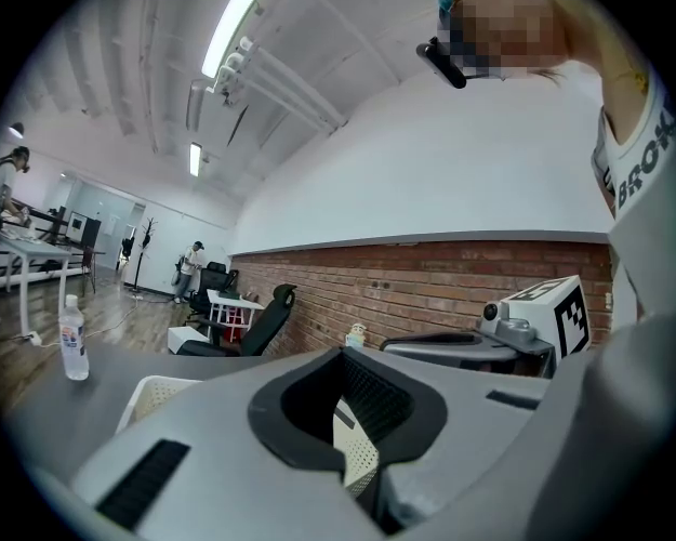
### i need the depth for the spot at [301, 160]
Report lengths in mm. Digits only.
1893

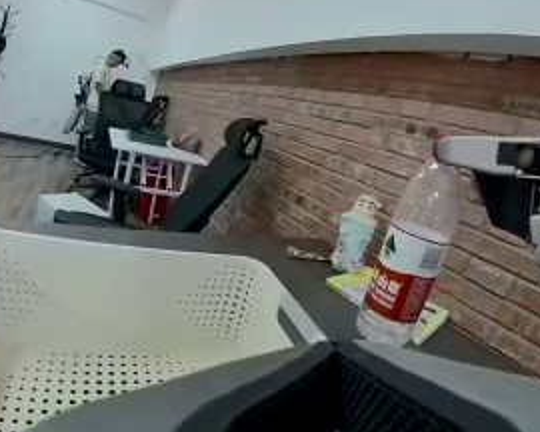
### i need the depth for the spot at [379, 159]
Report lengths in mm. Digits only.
886

